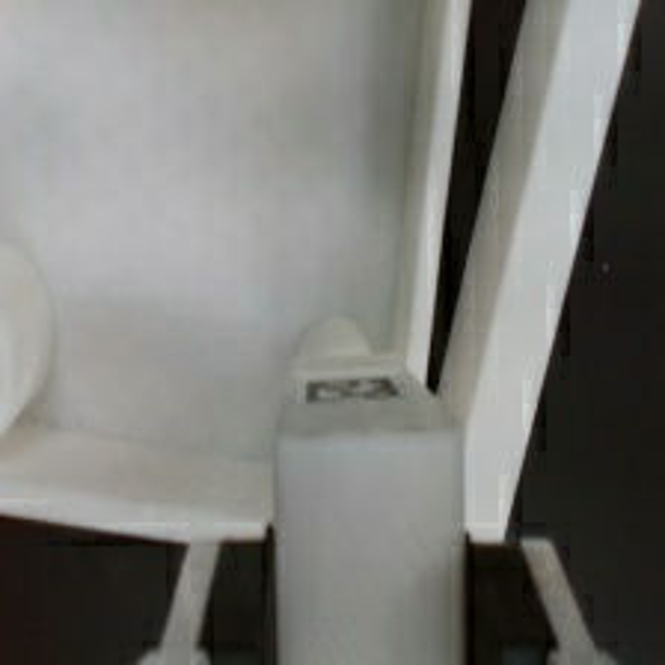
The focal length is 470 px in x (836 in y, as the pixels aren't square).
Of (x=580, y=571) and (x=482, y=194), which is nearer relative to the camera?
(x=482, y=194)

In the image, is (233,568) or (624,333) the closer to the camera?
(233,568)

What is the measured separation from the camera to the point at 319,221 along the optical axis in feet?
0.54

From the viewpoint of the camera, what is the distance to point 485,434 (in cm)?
15.3

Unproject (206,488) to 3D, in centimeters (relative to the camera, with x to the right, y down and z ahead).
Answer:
(-4.6, 3.2, 16.6)

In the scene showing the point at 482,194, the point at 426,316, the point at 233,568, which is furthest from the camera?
the point at 482,194

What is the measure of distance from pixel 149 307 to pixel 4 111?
57 mm

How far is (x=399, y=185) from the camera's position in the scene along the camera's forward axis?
0.17m

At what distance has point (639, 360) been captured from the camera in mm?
186

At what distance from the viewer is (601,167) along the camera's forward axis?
17.3cm

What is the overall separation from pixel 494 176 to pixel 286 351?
0.08m

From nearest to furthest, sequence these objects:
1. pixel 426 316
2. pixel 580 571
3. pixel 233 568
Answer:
pixel 233 568
pixel 426 316
pixel 580 571

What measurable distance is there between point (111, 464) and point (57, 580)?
41mm

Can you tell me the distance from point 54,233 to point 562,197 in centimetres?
16.5

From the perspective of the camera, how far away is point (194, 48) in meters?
0.15

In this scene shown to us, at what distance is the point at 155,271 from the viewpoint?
0.16 m

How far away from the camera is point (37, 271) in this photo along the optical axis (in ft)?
0.53

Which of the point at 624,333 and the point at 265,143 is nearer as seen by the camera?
the point at 265,143

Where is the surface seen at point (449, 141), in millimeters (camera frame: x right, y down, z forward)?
(33, -31, 138)

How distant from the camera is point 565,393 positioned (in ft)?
0.61

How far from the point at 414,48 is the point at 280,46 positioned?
1.76 inches

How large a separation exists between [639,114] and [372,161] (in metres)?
0.10

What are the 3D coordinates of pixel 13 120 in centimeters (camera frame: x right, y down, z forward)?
(-10.6, -3.8, 15.3)
